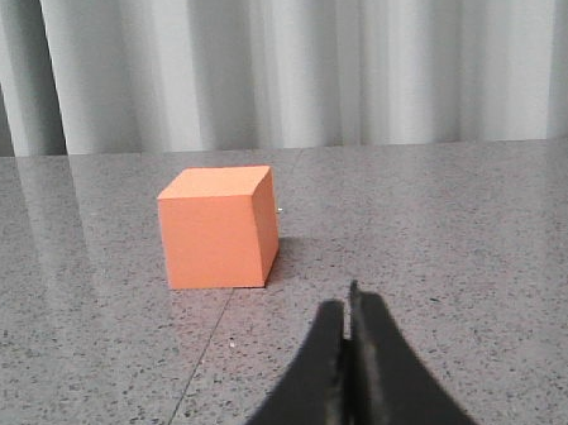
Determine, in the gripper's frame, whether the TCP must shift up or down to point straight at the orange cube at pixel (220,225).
down
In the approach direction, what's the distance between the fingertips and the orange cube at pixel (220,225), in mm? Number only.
247
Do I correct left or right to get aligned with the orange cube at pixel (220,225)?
left
